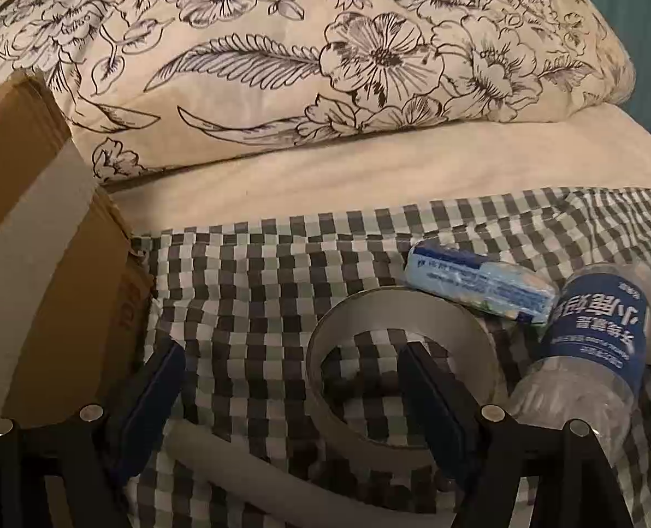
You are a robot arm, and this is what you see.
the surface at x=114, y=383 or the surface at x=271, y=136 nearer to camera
The closer one is the surface at x=114, y=383.
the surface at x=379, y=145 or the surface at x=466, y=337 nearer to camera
The closer one is the surface at x=466, y=337.
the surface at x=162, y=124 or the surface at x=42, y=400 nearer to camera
The closer one is the surface at x=42, y=400.
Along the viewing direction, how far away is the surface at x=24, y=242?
Roughly 3.2 in.
